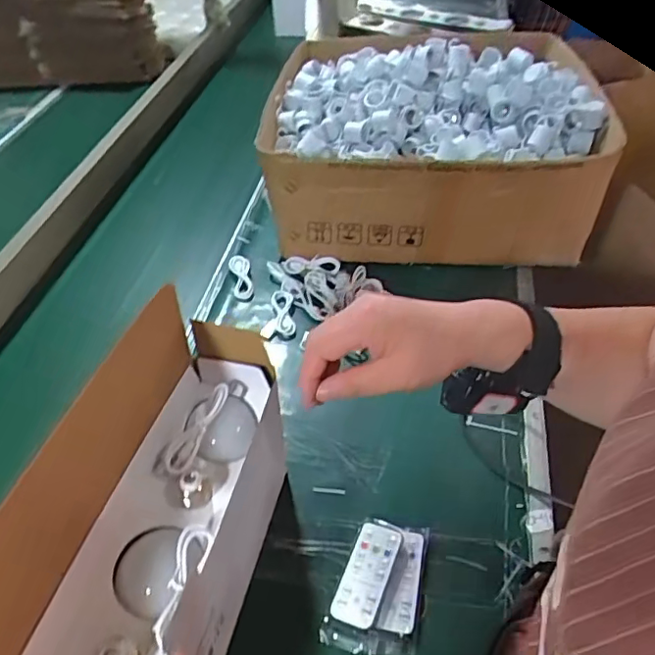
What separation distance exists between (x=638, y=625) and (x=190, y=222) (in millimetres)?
1282

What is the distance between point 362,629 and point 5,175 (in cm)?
96.3

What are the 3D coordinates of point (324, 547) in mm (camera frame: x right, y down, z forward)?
(-3, 199, 518)

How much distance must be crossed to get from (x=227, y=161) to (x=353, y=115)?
0.575 metres

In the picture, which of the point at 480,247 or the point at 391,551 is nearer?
the point at 391,551

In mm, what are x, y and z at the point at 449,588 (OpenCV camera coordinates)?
(104, 223, 488)

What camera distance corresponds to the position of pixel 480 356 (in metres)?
0.400

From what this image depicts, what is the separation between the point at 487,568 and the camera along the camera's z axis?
0.500 m

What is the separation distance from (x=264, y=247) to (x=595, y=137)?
462 mm

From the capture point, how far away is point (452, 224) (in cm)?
69.7

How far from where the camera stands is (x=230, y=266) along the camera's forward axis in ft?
2.567

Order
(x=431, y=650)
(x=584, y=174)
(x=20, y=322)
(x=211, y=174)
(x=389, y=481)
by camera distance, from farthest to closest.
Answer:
(x=211, y=174)
(x=20, y=322)
(x=584, y=174)
(x=389, y=481)
(x=431, y=650)

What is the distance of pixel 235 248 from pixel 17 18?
0.784 meters

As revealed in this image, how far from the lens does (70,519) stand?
1.173ft

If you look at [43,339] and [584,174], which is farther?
[43,339]

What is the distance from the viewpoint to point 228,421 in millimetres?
465

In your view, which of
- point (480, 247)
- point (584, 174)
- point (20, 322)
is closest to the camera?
point (584, 174)

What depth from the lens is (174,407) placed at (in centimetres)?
47.8

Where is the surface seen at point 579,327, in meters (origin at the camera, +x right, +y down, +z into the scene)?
(0.185, 0.000, 0.419)

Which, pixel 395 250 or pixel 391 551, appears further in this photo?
pixel 395 250

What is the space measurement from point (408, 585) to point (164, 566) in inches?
8.24

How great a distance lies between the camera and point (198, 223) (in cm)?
140.1

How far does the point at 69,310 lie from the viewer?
50.05 inches
